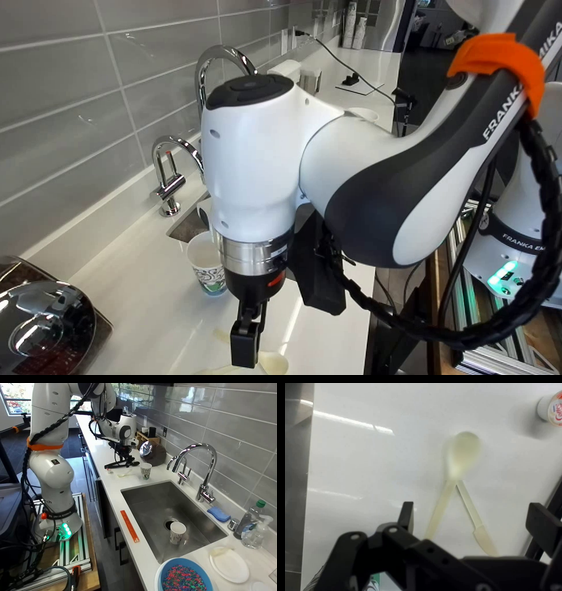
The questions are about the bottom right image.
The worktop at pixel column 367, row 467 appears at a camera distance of 243 mm.
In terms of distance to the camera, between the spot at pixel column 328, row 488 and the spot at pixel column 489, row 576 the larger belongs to the spot at pixel column 328, row 488.
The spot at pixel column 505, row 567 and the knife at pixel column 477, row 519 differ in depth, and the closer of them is the spot at pixel column 505, row 567.
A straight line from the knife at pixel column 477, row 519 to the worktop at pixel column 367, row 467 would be 149 mm long.
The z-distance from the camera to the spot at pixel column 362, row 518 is 264 mm.
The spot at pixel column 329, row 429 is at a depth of 228 mm.
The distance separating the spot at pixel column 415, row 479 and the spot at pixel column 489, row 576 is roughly 177 mm.
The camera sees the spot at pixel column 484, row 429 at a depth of 233 mm.
